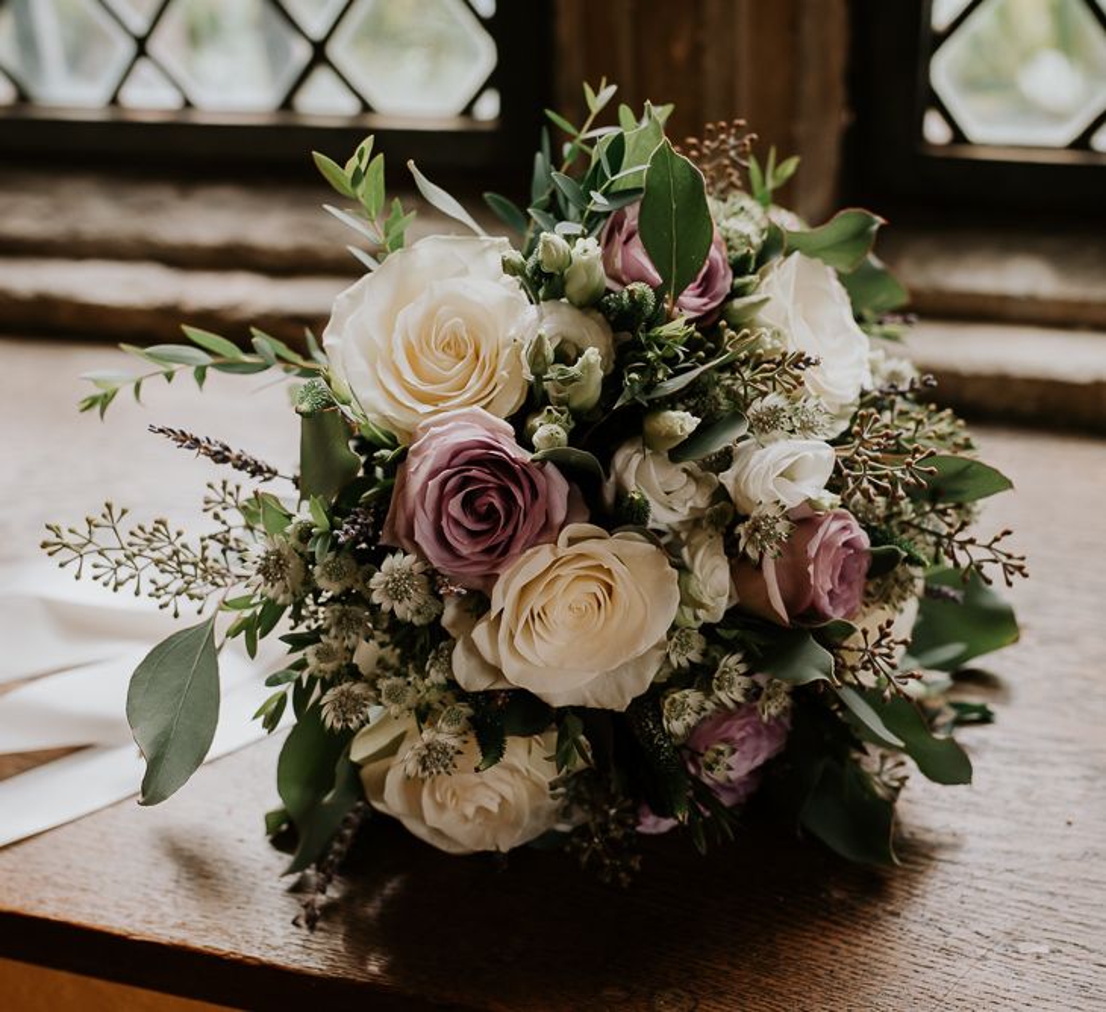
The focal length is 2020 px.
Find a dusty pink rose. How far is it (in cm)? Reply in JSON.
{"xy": [474, 499], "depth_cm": 73.4}
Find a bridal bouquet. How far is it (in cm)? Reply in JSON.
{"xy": [582, 518], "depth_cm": 75.9}
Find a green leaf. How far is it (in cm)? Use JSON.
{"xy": [174, 708], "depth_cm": 79.0}
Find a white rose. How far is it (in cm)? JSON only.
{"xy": [574, 621], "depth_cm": 73.8}
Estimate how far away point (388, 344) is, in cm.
76.2
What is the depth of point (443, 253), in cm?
77.5
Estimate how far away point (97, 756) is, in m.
0.922
